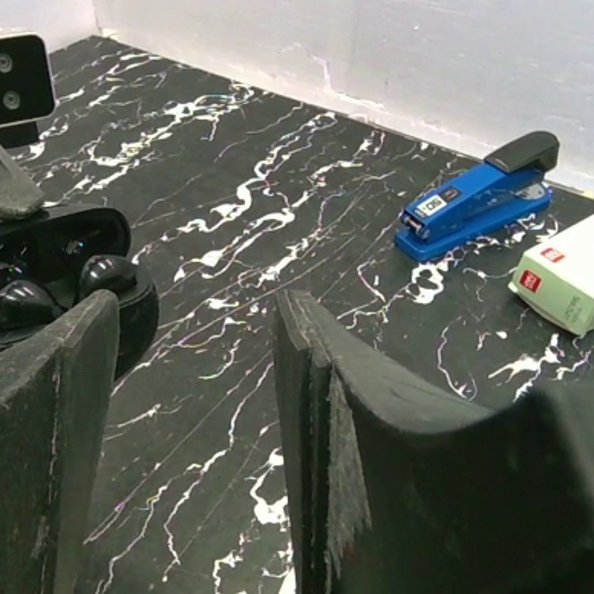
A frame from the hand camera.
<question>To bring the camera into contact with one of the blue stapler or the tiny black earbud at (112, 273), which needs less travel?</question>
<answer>The tiny black earbud.</answer>
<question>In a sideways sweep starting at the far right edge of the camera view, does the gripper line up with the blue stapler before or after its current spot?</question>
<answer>Before.</answer>
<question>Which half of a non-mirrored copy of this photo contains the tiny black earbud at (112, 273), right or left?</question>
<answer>Left.</answer>
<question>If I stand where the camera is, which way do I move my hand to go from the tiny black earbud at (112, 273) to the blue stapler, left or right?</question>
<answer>Right.</answer>
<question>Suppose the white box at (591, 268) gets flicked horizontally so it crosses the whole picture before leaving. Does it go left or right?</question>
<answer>Left.</answer>
